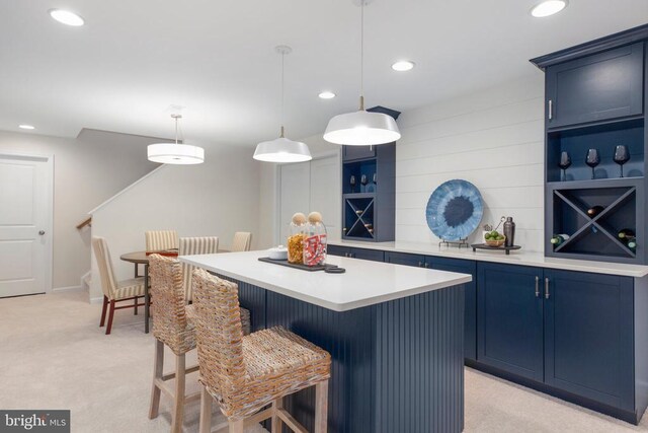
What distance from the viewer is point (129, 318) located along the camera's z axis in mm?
4340

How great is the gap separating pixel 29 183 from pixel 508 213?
6.50 metres

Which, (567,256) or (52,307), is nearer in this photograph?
(567,256)

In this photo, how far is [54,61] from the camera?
2889 mm

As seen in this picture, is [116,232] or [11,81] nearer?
[11,81]

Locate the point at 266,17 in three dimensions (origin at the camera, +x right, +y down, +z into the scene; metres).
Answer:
(-0.35, -1.23, 2.25)

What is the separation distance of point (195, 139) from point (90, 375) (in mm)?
3948

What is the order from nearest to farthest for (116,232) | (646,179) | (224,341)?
(224,341) < (646,179) < (116,232)

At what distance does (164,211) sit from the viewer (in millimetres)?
5664

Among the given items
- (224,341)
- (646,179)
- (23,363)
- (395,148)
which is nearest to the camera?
(224,341)

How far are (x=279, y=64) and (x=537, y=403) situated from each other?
10.2ft

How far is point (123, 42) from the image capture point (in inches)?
101

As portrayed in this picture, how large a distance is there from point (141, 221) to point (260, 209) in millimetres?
2044

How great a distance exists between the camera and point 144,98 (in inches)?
149

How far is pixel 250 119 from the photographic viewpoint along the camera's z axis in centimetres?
462

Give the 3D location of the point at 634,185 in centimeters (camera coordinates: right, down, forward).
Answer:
(202, -20, 236)

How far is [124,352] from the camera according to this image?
3.32 metres

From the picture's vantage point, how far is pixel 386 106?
4.00 metres

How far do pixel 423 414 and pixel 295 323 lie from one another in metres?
0.77

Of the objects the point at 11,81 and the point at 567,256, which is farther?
the point at 11,81

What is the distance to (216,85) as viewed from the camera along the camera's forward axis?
3416 mm

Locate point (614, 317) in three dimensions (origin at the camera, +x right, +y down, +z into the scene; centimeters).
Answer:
(178, 62, 222)

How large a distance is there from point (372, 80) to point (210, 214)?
395cm
